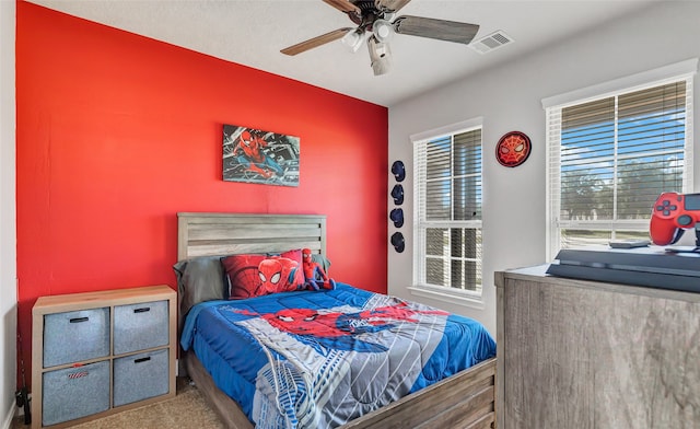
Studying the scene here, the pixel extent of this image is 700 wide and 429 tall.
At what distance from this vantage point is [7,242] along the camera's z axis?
6.90ft

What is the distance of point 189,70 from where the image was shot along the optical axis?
3039 mm

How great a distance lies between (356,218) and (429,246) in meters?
0.92

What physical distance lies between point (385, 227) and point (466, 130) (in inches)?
60.2

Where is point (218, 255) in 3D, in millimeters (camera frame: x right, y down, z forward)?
(-1176, 366, 3086)

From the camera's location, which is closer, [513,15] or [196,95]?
[513,15]

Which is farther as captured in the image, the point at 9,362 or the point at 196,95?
the point at 196,95

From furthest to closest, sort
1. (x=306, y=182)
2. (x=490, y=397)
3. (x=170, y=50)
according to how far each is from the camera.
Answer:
(x=306, y=182) → (x=170, y=50) → (x=490, y=397)

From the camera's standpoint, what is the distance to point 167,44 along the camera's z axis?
292cm

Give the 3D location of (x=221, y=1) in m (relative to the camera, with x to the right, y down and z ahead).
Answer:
(-0.86, -1.43, 2.32)

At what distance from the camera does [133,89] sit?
279 cm

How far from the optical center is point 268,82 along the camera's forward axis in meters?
3.49

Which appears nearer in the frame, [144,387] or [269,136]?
[144,387]

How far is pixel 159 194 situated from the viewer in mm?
2889

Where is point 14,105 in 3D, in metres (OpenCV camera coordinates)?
(-2.23, -0.73, 2.30)

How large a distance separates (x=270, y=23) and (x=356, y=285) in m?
2.83

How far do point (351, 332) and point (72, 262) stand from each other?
2.13 metres

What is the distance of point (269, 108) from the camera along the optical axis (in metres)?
3.50

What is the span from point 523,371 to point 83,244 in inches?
118

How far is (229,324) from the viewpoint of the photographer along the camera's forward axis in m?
2.15

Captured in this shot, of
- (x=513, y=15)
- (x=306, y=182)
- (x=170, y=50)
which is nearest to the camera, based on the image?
(x=513, y=15)

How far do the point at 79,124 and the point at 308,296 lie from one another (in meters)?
2.18

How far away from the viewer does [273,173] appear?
3.47 m
